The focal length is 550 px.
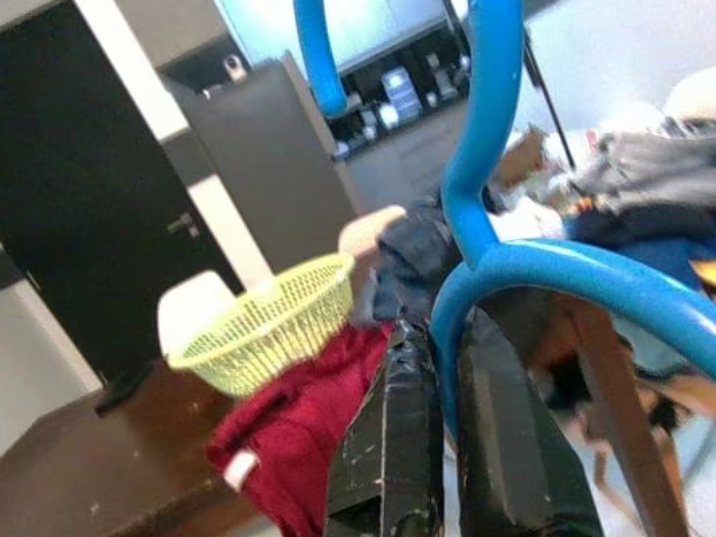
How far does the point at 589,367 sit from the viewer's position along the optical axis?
572 millimetres

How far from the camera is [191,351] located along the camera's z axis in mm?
765

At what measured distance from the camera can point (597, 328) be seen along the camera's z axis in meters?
0.555

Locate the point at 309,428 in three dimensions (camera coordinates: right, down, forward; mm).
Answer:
(-44, 149, 506)

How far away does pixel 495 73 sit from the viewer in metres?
0.073

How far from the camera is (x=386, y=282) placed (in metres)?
0.667

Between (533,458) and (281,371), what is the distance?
588 mm

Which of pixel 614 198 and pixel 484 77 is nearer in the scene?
pixel 484 77

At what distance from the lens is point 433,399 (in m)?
0.077

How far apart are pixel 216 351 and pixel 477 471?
606 millimetres

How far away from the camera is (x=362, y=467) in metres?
0.069

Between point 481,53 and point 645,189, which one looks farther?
point 645,189

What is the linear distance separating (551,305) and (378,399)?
510 mm

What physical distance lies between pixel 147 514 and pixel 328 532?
0.558 m

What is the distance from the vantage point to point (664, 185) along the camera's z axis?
2.009 feet

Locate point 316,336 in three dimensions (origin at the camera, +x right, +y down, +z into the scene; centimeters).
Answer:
(-5.0, 8.2, 66.7)

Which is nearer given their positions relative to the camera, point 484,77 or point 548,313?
point 484,77

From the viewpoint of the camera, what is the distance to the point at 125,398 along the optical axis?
3.193 feet

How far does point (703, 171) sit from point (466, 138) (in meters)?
0.634

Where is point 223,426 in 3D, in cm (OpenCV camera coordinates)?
(-13.1, 15.5, 53.9)

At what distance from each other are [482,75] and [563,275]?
0.095 ft
